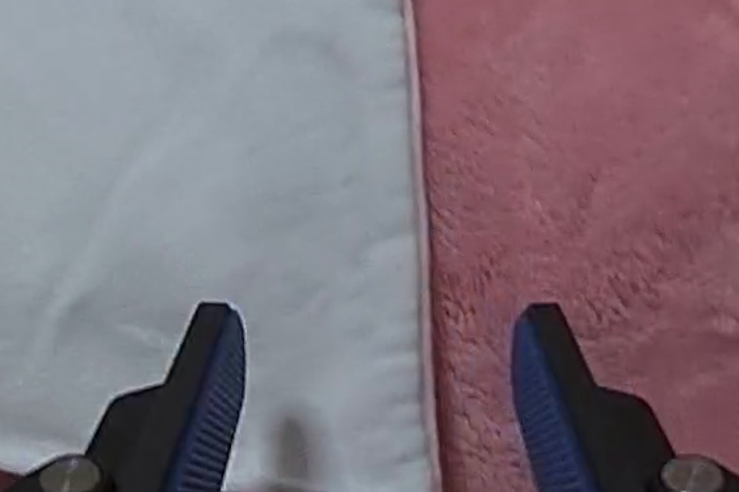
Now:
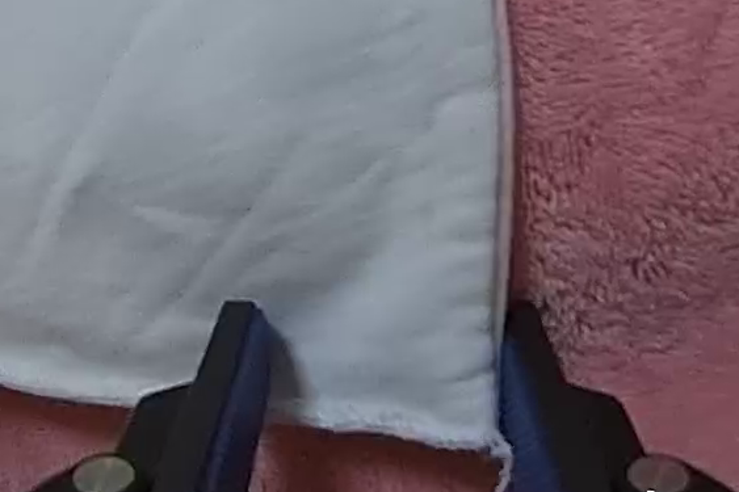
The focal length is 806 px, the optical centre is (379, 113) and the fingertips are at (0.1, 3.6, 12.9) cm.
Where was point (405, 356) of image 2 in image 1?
[352, 445]
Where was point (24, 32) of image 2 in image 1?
[20, 169]
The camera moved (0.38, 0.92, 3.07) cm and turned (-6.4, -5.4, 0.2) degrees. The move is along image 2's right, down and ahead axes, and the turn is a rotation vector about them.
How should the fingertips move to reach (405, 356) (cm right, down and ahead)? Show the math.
Same point in image 1: (352, 445)
Lens distortion: too large to triangulate
Estimated depth ≈ 10.5 cm
Right of the camera = (x − centre x) × depth / focal length = (405 − 379) × 10.5 / 806 = 0.3 cm
Down from the camera = (y − centre y) × depth / focal length = (356 − 113) × 10.5 / 806 = 3.2 cm
From the fingertips = (right, down, depth) − fingertips = (0.3, 3.2, 10.5) − (0.1, 3.6, 12.9) = (0.2, -0.4, -2.4) cm
Between the fingers? yes
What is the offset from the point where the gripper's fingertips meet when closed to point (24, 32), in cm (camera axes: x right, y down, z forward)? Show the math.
Same point in image 1: (20, 169)
Lens distortion: noticeable, but triangulation still works here
With the camera's turn undone = (20, 169) rotated by (6.4, 5.4, -0.2) degrees = (108, 79)
Shift in x = 108 − 24 = 84 px
Pixels from centre = 108 − 379 = -271 px
Depth = (focal length × move right − pixels from centre × move ahead) / shift = (806 × 0.38 − (-271) × 3.07) / 84 = (306.28 − (-831.97)) / 84 = 1138.25 / 84 = 13.6 cm
Right of the camera ≈ -6.5 cm
Down from the camera ≈ -1.5 cm
From the fingertips = (right, down, depth) − fingertips = (-6.5, -1.5, 13.6) − (0.1, 3.6, 12.9) = (-6.6, -5.1, 0.7) cm
Between the fingers? no
